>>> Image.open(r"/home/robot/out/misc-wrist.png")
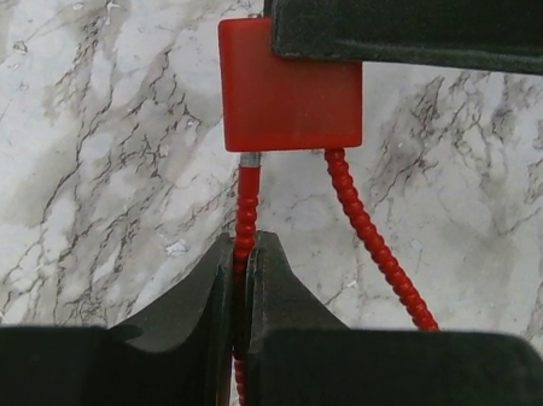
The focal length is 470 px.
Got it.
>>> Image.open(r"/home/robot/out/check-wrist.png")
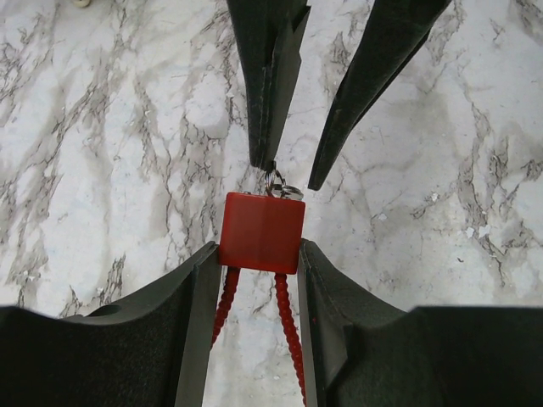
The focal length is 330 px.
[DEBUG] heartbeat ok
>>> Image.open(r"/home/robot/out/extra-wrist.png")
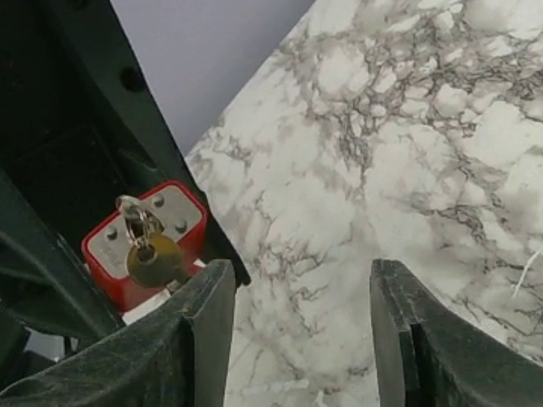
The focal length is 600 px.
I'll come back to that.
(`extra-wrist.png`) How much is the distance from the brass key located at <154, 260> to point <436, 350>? 95 millimetres
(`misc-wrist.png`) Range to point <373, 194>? 287 millimetres
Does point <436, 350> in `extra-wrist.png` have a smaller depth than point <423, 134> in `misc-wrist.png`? yes
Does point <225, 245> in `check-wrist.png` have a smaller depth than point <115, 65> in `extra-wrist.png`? yes
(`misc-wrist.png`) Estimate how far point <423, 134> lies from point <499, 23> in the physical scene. 212 millimetres
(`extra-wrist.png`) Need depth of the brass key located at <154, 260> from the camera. 161 millimetres
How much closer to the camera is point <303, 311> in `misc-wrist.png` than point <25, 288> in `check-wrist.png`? 225 millimetres
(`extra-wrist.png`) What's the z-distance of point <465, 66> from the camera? 404 millimetres
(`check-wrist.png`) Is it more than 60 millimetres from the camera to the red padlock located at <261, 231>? yes
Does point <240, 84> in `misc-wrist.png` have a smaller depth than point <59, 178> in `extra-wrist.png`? yes
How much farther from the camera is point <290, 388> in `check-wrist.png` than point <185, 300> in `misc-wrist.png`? 158 millimetres
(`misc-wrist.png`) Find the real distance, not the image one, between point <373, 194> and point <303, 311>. 210 millimetres
